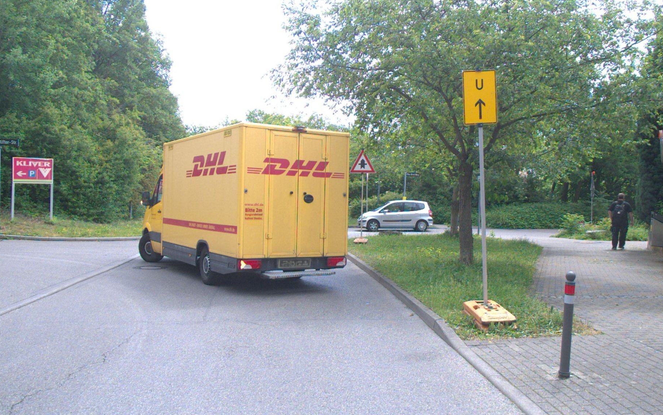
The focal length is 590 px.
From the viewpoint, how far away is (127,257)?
1532 cm

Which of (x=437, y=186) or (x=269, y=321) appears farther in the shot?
(x=437, y=186)

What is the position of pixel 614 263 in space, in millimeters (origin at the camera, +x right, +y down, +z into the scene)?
(6871, 1294, 14219)

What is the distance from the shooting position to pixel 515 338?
21.4 ft

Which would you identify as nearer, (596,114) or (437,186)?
(596,114)

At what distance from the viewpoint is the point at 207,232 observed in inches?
418

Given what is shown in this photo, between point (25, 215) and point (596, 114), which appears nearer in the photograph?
point (596, 114)

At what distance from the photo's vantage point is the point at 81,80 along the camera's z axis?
24030mm

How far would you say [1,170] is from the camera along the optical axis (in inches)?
786

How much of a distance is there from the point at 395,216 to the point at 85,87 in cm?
1516

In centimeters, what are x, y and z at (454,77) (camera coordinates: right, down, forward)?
(202, -204, 961)

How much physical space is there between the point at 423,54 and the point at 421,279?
3.54 meters

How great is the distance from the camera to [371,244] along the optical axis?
1842 centimetres

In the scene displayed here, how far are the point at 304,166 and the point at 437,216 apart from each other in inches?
1033

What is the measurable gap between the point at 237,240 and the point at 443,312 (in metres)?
3.49

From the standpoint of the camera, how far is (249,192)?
9.14 metres

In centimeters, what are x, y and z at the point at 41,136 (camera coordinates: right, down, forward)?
(-1018, -237, 2064)

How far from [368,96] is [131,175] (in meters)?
14.2

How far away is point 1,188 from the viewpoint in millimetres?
20356

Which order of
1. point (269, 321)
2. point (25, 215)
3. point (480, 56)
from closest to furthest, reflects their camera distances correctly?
point (269, 321) < point (480, 56) < point (25, 215)

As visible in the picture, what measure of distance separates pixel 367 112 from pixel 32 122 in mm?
13708

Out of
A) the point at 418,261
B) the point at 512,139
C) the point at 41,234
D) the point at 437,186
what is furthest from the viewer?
the point at 437,186

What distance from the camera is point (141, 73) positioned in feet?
102
